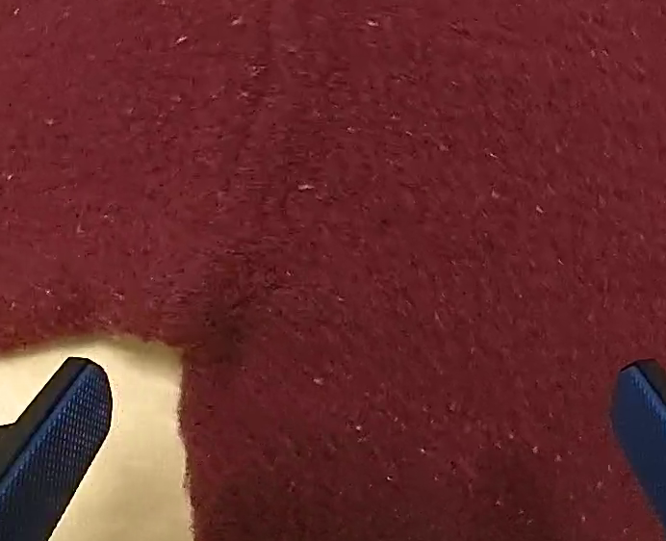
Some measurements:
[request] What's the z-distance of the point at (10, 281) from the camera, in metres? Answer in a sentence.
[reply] The distance from the camera to the point at (10, 281) is 0.173 m.
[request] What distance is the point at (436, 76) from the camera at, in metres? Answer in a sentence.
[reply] The point at (436, 76) sits 0.187 m from the camera.
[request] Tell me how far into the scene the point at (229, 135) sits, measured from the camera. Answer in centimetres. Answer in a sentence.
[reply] The z-distance from the camera to the point at (229, 135) is 18.0 cm.
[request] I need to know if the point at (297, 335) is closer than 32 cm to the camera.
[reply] Yes
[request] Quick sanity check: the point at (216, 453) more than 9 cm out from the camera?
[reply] Yes
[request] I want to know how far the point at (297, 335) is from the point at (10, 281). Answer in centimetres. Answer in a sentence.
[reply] The 3D distance between the point at (297, 335) and the point at (10, 281) comes to 9.6 cm.
